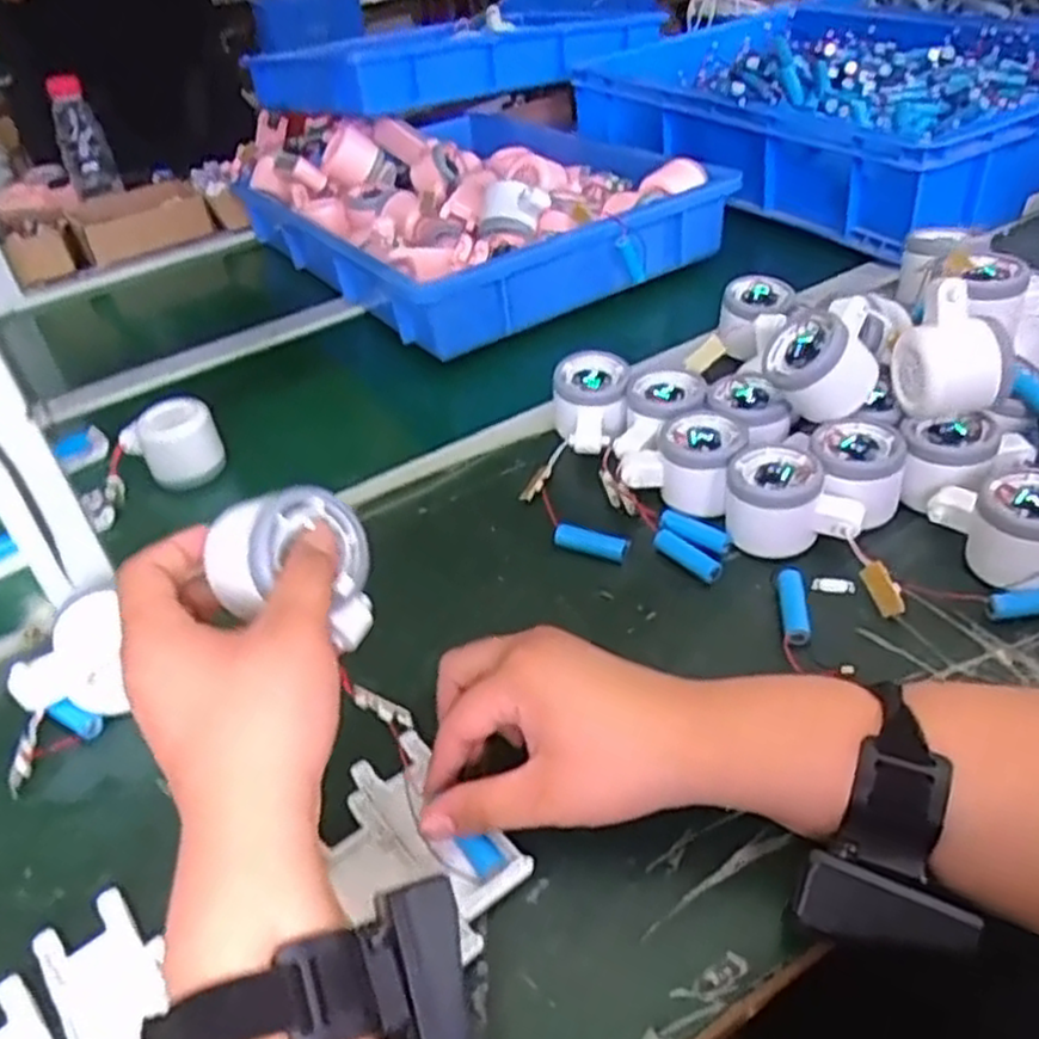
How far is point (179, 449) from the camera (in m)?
0.691
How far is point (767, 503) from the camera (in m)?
0.544
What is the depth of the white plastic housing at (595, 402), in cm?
67.3
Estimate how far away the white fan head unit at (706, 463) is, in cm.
60.4
